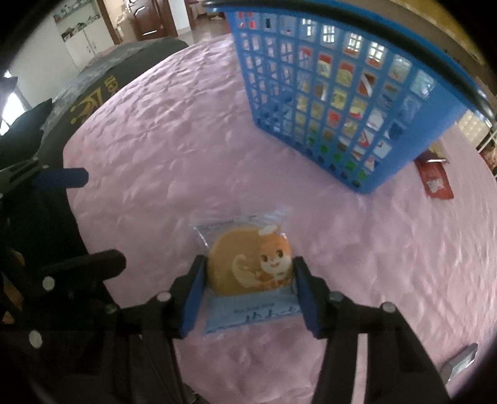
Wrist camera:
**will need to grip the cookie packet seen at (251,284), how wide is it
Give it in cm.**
5.2 cm

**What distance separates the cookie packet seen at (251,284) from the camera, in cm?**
10.4 cm

